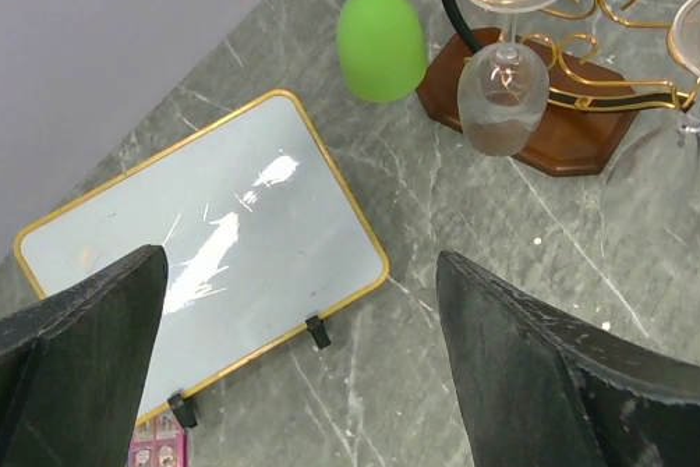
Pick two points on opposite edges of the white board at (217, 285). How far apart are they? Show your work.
Real span: about 20.8 cm
Endpoints: (147, 161), (256, 354)
Apparent span = sqrt((256 - 147)^2 + (354 - 161)^2) = 222 px
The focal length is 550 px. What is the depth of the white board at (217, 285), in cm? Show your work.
Depth = focal length * real span / apparent span = 550 * 20.8 / 222 = 51.5 cm
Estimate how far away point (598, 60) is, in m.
0.59
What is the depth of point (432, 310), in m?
0.52
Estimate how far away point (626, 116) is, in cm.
54.6
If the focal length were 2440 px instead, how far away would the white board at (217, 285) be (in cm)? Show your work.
Depth = focal length * real span / apparent span = 2440 * 20.8 / 222 = 228.6 cm
